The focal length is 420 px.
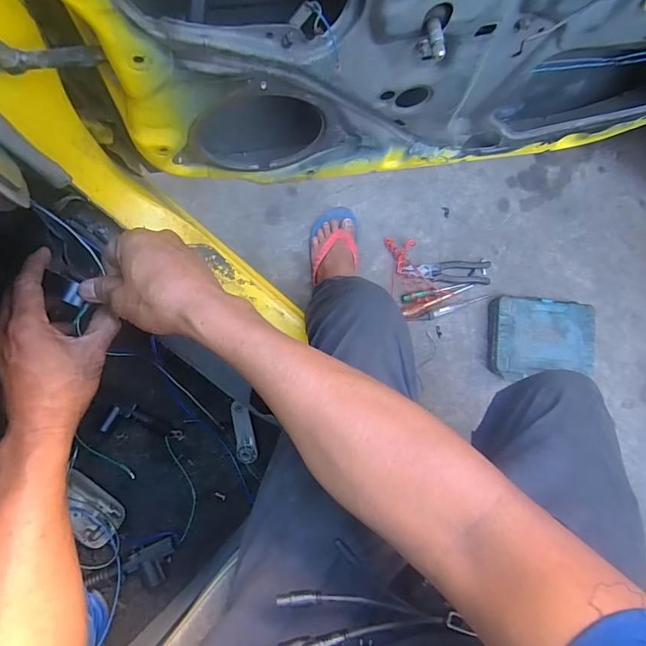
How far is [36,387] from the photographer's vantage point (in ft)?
1.140

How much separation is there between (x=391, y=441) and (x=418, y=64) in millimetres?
413

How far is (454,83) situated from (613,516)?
0.508m

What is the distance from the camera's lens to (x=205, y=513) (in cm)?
65.2

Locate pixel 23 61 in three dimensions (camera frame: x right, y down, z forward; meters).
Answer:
(-0.245, -0.213, 0.359)

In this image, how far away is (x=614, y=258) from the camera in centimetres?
103.7

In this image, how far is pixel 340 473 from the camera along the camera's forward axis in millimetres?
269

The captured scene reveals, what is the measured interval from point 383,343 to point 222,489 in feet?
1.327

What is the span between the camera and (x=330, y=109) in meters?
0.489

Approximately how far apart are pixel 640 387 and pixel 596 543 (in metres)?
0.763

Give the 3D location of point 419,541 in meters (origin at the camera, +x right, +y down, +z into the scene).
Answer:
(0.058, 0.132, 0.250)

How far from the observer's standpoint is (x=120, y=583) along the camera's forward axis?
23.58 inches

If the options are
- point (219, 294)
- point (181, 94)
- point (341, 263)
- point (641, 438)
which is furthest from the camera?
point (641, 438)

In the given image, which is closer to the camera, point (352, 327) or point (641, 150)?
point (352, 327)

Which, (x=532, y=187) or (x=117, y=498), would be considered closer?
(x=117, y=498)

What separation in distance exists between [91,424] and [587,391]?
0.713 meters

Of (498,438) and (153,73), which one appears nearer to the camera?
(153,73)

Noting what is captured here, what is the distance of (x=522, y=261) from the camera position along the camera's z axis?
3.322 ft

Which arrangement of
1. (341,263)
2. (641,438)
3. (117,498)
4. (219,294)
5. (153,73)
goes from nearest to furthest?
(219,294), (153,73), (117,498), (341,263), (641,438)

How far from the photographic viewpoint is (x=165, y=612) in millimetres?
608

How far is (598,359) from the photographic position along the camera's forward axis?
37.83 inches

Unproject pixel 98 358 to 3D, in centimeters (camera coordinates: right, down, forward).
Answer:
(-20.0, 3.2, 37.9)

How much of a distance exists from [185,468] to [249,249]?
0.468 metres
